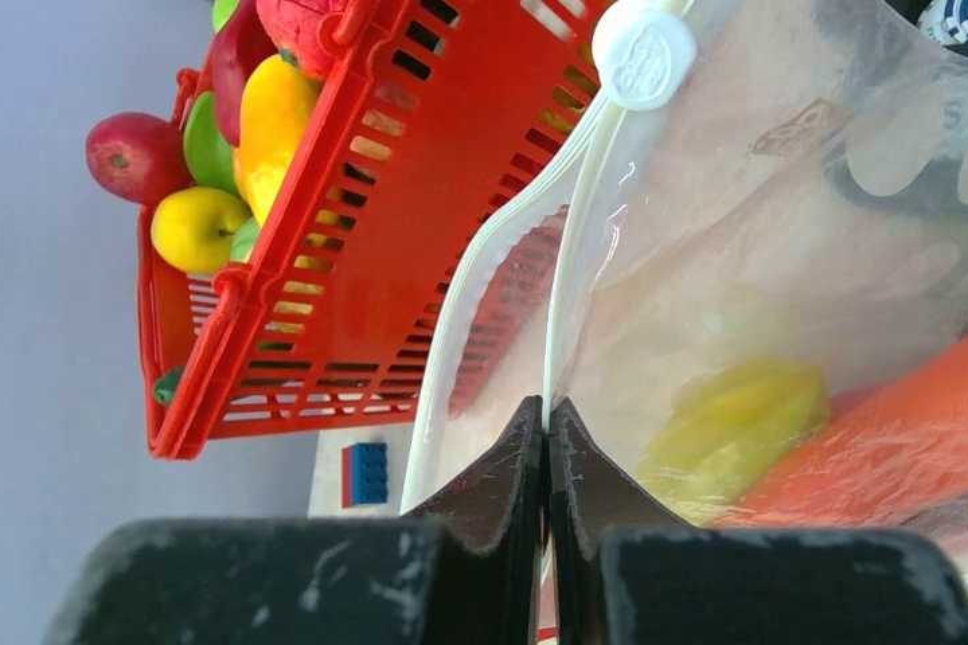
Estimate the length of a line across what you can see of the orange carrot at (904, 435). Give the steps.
Actual size ≈ 4.7 cm
Opposite edges: (882, 391), (937, 502)
Size in pixels = √((937 − 882)² + (502 − 391)²) = 124 px
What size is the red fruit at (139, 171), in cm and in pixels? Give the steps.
Actual size ≈ 7.3 cm
Opposite edges: (126, 113), (147, 205)
Size in pixels = √((147 − 126)² + (205 − 113)²) = 94 px
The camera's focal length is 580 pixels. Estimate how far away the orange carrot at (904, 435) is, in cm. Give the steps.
Distance from the camera = focal length × actual size / size in pixels = 580 × 4.7 / 124 = 22.0 cm
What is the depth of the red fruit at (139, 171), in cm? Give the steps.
Distance from the camera = focal length × actual size / size in pixels = 580 × 7.3 / 94 = 45.0 cm
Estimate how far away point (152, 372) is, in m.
0.421
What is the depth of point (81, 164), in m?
0.621
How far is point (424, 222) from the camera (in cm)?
36.7
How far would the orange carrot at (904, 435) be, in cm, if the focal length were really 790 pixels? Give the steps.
Distance from the camera = focal length × actual size / size in pixels = 790 × 4.7 / 124 = 29.9 cm
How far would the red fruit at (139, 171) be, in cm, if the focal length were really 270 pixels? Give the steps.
Distance from the camera = focal length × actual size / size in pixels = 270 × 7.3 / 94 = 21.0 cm
